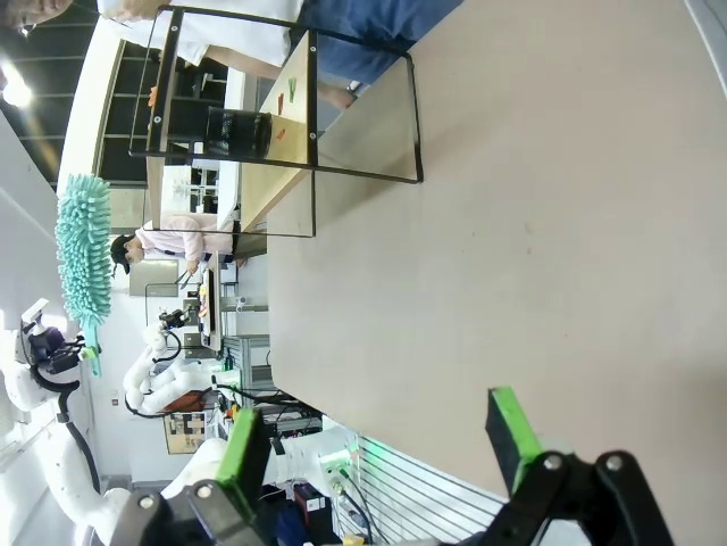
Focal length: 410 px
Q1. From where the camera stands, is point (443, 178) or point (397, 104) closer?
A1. point (443, 178)

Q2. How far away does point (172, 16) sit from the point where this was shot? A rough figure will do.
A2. approx. 35 cm

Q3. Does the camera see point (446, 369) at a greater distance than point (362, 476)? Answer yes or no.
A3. no

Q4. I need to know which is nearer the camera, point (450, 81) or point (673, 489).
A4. point (673, 489)

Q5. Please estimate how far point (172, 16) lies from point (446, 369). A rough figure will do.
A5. approx. 52 cm

